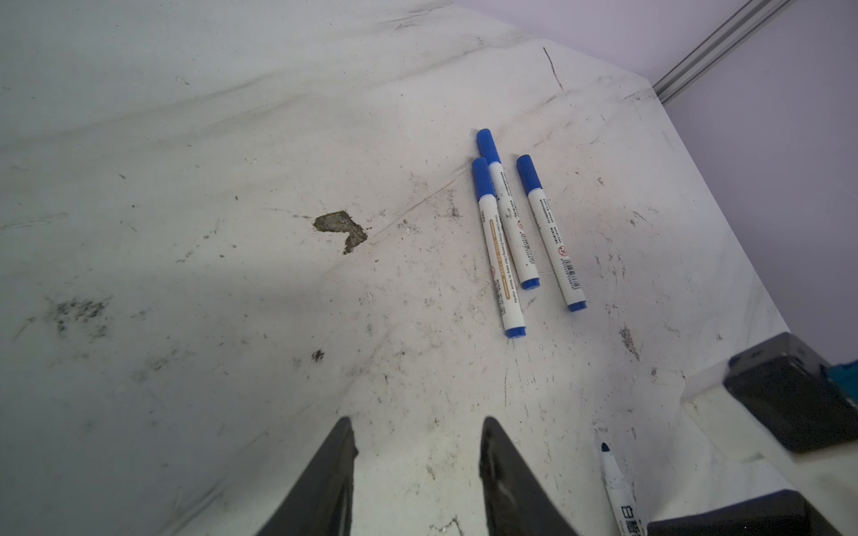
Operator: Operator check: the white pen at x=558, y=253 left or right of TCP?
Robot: Right.
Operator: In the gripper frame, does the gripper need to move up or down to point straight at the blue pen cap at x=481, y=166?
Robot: Go up.
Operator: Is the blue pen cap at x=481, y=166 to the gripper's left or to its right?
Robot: Easy: right.
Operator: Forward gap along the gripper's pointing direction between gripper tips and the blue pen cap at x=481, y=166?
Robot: 19.6cm in the pointing direction.
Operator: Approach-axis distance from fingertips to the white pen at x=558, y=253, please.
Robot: About 16.5cm.
